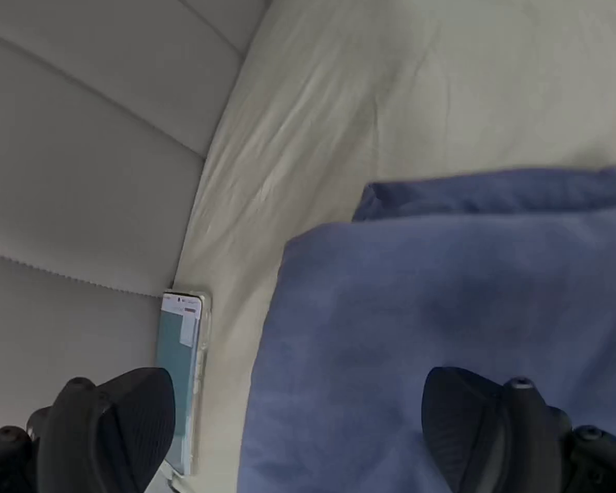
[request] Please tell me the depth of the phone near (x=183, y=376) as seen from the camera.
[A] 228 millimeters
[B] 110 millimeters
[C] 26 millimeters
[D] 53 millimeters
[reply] A
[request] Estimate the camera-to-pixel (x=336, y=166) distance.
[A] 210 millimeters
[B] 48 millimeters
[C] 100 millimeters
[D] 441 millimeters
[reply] A
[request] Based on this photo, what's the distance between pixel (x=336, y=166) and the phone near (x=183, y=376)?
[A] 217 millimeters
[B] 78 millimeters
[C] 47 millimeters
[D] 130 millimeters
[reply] A
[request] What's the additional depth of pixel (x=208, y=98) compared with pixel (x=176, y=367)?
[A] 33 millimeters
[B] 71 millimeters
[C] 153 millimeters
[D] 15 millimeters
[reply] B
